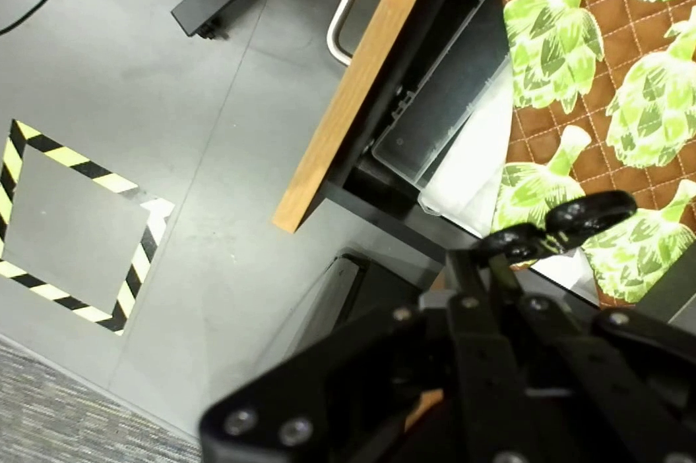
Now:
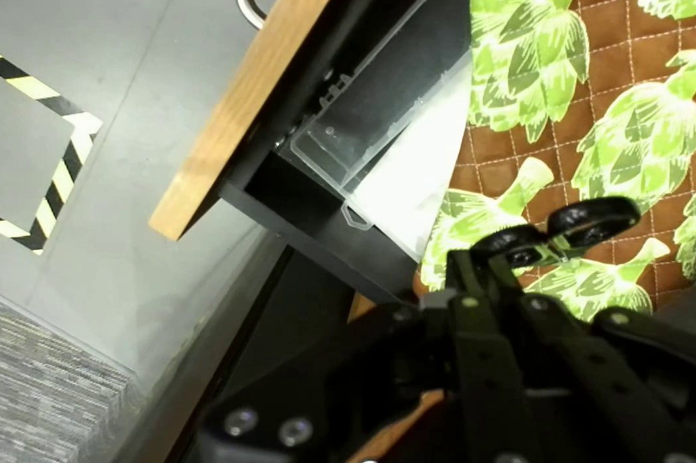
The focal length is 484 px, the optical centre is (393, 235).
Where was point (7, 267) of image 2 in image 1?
[92, 351]
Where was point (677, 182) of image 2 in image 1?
[694, 128]
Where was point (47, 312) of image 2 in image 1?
[128, 391]
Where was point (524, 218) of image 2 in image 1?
[571, 178]
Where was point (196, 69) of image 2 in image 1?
[252, 147]
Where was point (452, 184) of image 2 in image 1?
[508, 160]
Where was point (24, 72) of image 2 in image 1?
[107, 170]
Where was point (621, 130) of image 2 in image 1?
[639, 93]
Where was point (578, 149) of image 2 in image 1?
[607, 113]
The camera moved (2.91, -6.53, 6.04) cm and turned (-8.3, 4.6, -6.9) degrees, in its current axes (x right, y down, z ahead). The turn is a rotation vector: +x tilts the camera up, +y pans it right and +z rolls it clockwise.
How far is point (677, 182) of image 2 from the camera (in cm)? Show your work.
Same point in image 1: (694, 128)
Lens distortion: small
Without the rotation = (694, 128) rotated by (8.3, -4.6, 6.9) degrees = (667, 94)
Disparity in y = 94 - 182 = -88 px
Pixels from centre = 94 - 235 = -141 px
Depth = (focal length * move down - pixels from centre * move ahead) / disparity = (484 * (-6.53) - (-141) * 6.04) / (-88) = (-3160.52 - (-851.64)) / (-88) = -2308.88 / (-88) = 26.2 cm
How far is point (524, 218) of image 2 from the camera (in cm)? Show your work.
Same point in image 1: (571, 178)
Lens distortion: small
Without the rotation = (571, 178) rotated by (8.3, -4.6, 6.9) degrees = (542, 128)
Disparity in y = 128 - 218 = -90 px
Pixels from centre = 128 - 235 = -107 px
Depth = (focal length * move down - pixels from centre * move ahead) / disparity = (484 * (-6.53) - (-107) * 6.04) / (-90) = (-3160.52 - (-646.28)) / (-90) = -2514.24 / (-90) = 27.9 cm
